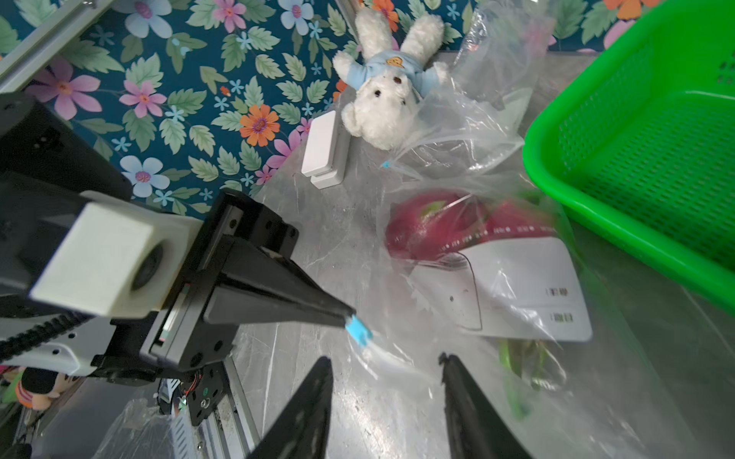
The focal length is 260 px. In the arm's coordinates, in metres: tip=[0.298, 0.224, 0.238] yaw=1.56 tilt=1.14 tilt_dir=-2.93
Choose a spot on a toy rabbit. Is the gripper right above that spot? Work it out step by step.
Toy rabbit: at (388, 91)
Spot straight below the gripper: (476, 406)
Error right in the image ~ -0.036 m
Error up in the image ~ 0.396 m
Image right, in the arm's axes = (cos(yaw), sin(yaw)) = (cos(1.56), sin(1.56)) = (0.011, 1.000)
Image up, in the arm's axes = (-sin(yaw), cos(yaw)) = (-1.000, 0.011)
Move = error right * image right + error up * image up = -0.036 * (0.011, 1.000) + 0.396 * (-1.000, 0.011) = (-0.396, -0.032) m
New position = tip + move = (0.298, 0.224) + (-0.396, -0.032) = (-0.098, 0.192) m
Length of the move = sqrt((-0.396)**2 + (-0.032)**2) = 0.397 m
Lined up (within 0.02 m)? 0.397 >= 0.02, so no
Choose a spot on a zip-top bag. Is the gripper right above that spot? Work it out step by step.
Zip-top bag: at (588, 370)
Spot straight below the gripper: (476, 406)
Error right in the image ~ 0.104 m
Error up in the image ~ 0.024 m
Image right, in the arm's axes = (cos(yaw), sin(yaw)) = (cos(1.56), sin(1.56)) = (0.011, 1.000)
Image up, in the arm's axes = (-sin(yaw), cos(yaw)) = (-1.000, 0.011)
Move = error right * image right + error up * image up = 0.104 * (0.011, 1.000) + 0.024 * (-1.000, 0.011) = (-0.023, 0.104) m
New position = tip + move = (0.298, 0.224) + (-0.023, 0.104) = (0.275, 0.328) m
Length of the move = sqrt((-0.023)**2 + 0.104**2) = 0.107 m
Lined up (within 0.02 m)? 0.107 >= 0.02, so no
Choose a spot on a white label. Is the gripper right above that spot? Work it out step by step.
White label: at (528, 286)
Spot straight below the gripper: (476, 406)
Error right in the image ~ 0.068 m
Error up in the image ~ 0.065 m
Image right, in the arm's axes = (cos(yaw), sin(yaw)) = (cos(1.56), sin(1.56)) = (0.011, 1.000)
Image up, in the arm's axes = (-sin(yaw), cos(yaw)) = (-1.000, 0.011)
Move = error right * image right + error up * image up = 0.068 * (0.011, 1.000) + 0.065 * (-1.000, 0.011) = (-0.064, 0.069) m
New position = tip + move = (0.298, 0.224) + (-0.064, 0.069) = (0.234, 0.293) m
Length of the move = sqrt((-0.064)**2 + 0.069**2) = 0.094 m
Lined up (within 0.02 m)? 0.094 >= 0.02, so no
